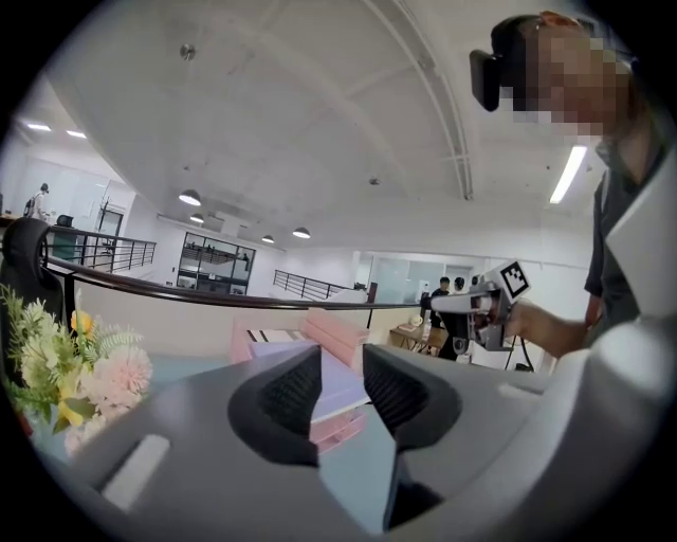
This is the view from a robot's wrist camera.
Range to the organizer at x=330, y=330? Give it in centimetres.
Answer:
46.0 cm
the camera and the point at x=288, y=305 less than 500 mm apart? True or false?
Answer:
false
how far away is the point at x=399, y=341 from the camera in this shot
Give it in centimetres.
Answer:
173.4 cm
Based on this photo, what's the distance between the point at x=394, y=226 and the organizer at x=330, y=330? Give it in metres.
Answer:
3.946 m
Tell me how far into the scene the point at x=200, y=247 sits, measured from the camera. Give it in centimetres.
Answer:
515.8 cm
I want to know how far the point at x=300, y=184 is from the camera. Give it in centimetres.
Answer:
392.3 cm
